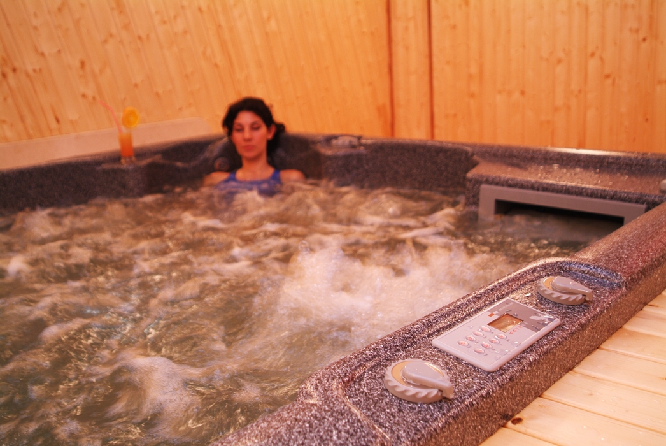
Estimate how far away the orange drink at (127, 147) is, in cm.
243.0
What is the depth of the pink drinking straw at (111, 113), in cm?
264.1
